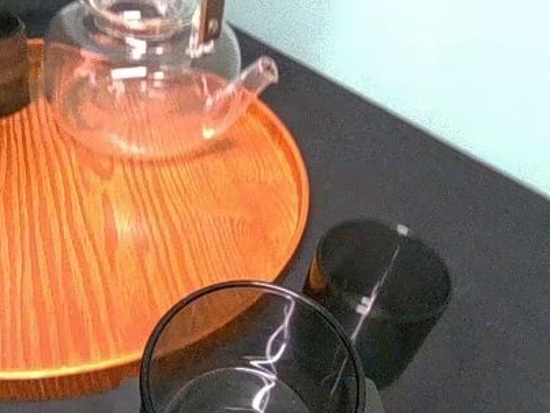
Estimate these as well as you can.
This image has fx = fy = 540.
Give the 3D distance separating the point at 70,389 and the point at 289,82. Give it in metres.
0.355 m
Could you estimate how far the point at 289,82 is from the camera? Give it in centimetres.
50.7 cm
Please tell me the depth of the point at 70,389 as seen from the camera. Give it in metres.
0.230 m
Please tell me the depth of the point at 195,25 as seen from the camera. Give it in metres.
0.338 m
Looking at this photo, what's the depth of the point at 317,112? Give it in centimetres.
47.2 cm
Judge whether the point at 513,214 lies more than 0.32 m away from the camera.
Yep
